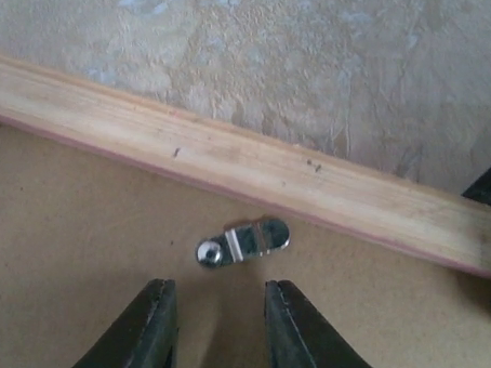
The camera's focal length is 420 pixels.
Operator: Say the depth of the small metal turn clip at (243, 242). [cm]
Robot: Somewhere near 10.3 cm.
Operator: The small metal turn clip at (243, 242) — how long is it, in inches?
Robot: That's around 0.9 in.
